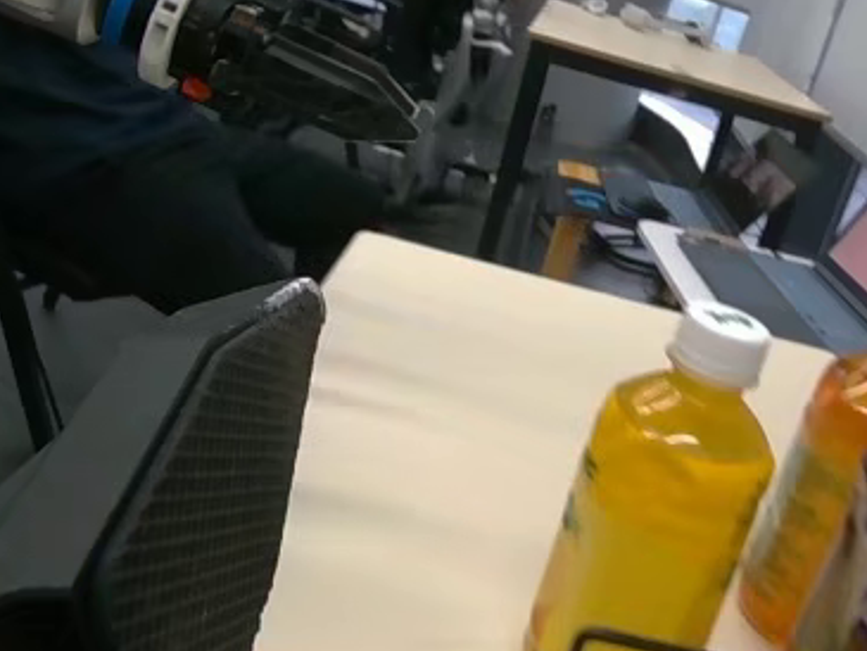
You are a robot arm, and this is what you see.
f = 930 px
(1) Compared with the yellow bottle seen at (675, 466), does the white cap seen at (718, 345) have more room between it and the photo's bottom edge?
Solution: yes
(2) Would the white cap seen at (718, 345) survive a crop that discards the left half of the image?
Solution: yes
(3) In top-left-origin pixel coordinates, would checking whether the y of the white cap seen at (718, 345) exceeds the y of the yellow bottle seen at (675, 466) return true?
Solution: no
